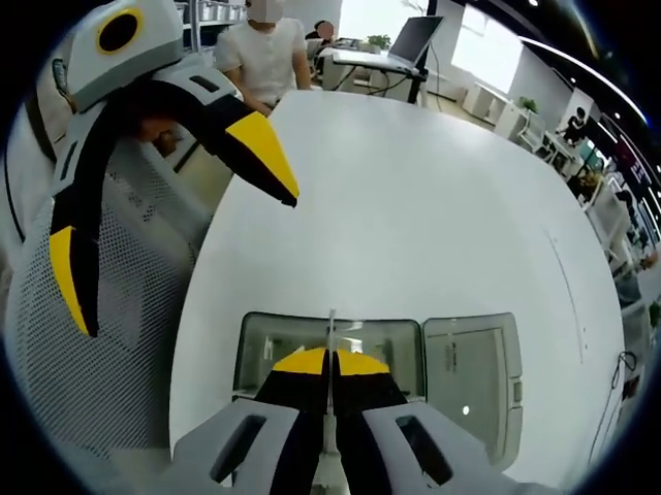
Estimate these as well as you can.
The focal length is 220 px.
Q: Depth comparison between the spot at pixel 449,108 and the spot at pixel 494,347: which is farther? Answer in a sentence.
A: Given the spot at pixel 449,108 and the spot at pixel 494,347, the farther one from the lens is the spot at pixel 449,108.
Q: Need the farther of the spot at pixel 491,164 and the spot at pixel 167,327 from the camera. Answer in a sentence.
A: In terms of distance to the camera, between the spot at pixel 491,164 and the spot at pixel 167,327 the larger belongs to the spot at pixel 491,164.
Q: What's the as-the-crow-flies distance from the spot at pixel 227,173 to the spot at pixel 449,108? Answer in a sentence.
A: The segment joining the spot at pixel 227,173 and the spot at pixel 449,108 has a length of 3856 mm.
Q: Camera distance of the spot at pixel 369,373? Answer in a sentence.
A: The camera's distance to the spot at pixel 369,373 comes out to 81 mm.
Q: Camera distance of the spot at pixel 227,173? Answer in a sentence.
A: The spot at pixel 227,173 sits 1441 mm from the camera.
